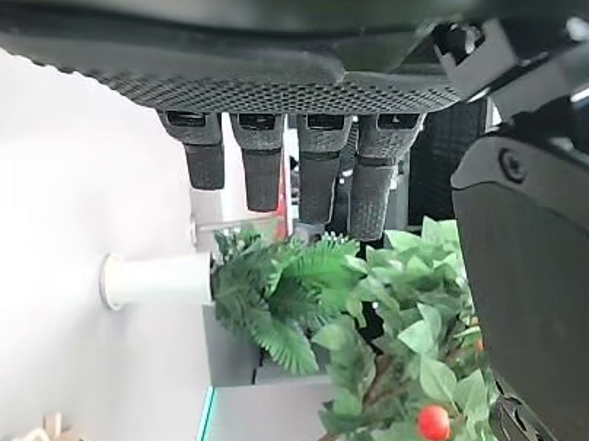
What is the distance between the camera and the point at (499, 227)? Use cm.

roughly 7.4 centimeters

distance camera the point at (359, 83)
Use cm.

roughly 8.1 centimeters

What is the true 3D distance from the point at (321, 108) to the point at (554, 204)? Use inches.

roughly 1.9 inches

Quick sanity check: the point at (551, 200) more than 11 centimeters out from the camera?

no

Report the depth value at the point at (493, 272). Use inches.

roughly 3.1 inches

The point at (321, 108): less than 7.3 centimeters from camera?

no

